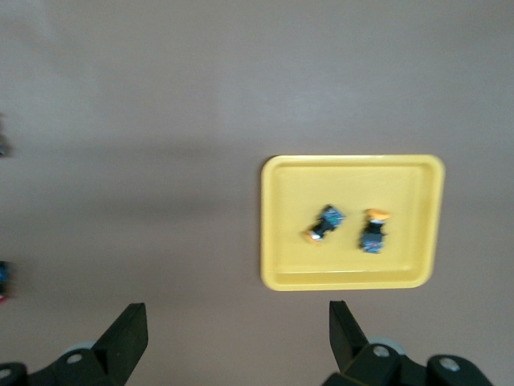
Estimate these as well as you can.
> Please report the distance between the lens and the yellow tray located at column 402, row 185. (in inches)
23.7in
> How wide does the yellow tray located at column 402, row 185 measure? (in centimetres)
33.9cm
